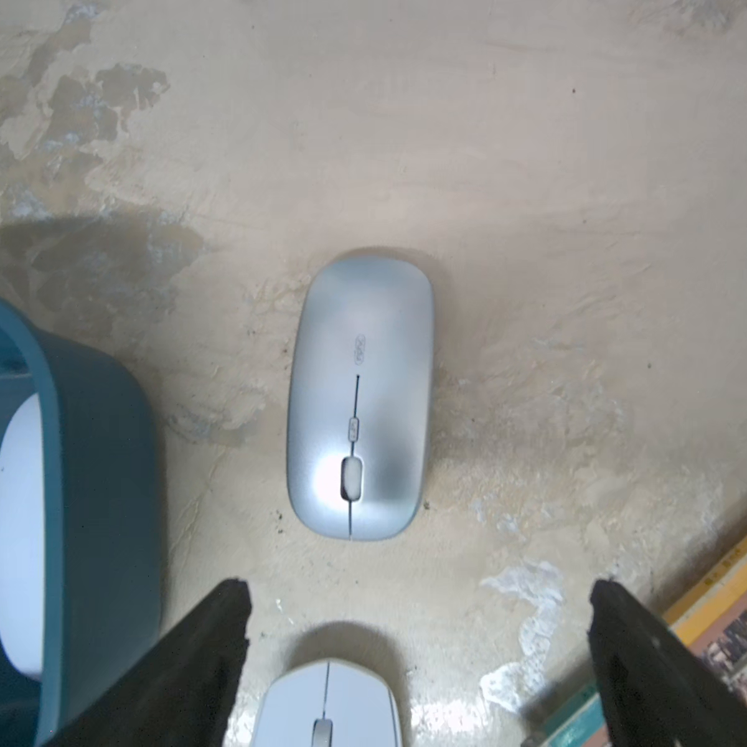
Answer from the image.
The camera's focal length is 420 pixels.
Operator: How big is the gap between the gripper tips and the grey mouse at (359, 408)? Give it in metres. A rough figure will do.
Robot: That's about 0.08 m.
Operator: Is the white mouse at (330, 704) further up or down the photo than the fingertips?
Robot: In the photo, the white mouse at (330, 704) appears further down.
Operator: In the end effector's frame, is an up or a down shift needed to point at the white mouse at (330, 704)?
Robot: Move down.
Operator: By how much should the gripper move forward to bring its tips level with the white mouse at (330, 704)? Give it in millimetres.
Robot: I'd say 24 mm.
